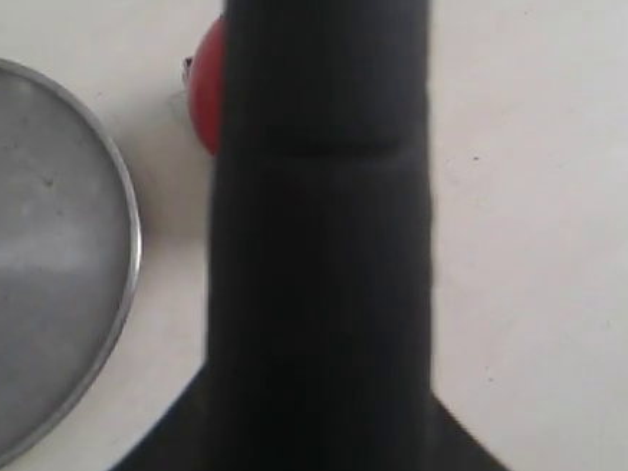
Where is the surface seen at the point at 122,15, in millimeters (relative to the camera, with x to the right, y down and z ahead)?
(-97, -112, 353)

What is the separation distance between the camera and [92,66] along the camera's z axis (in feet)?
1.137

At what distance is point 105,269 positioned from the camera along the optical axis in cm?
31.6

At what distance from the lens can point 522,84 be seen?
0.343m

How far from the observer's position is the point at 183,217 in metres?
0.327

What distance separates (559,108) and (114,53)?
8.62 inches

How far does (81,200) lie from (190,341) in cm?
8.3

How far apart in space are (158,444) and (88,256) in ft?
0.827

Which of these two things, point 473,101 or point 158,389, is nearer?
point 158,389

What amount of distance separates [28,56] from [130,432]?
0.189 m

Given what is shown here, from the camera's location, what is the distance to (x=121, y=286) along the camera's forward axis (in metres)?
0.310

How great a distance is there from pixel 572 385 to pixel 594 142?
0.113 metres

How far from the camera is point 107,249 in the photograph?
0.317m

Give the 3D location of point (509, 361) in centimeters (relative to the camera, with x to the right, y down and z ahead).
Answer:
(8.4, 5.4, 31.0)

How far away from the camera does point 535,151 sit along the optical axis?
1.096 ft

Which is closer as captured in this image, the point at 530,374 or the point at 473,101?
the point at 530,374

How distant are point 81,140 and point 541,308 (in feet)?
0.730

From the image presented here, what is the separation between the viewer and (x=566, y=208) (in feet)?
1.072

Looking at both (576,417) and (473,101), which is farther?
(473,101)

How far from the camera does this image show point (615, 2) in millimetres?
353

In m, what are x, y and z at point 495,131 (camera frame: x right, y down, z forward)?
(0.086, -0.050, 0.337)
